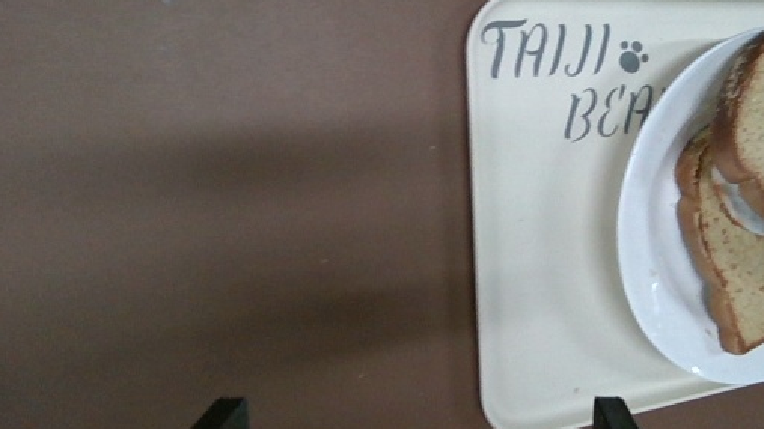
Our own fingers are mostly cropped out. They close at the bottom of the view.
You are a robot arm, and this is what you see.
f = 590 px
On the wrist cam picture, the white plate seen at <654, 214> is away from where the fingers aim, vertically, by 0.028m up.
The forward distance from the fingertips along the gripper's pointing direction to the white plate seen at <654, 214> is 0.205m.
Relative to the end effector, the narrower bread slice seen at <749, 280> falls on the right.
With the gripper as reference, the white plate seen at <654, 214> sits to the right.
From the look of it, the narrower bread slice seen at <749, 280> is 0.364m from the camera.
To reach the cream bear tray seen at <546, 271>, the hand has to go right.
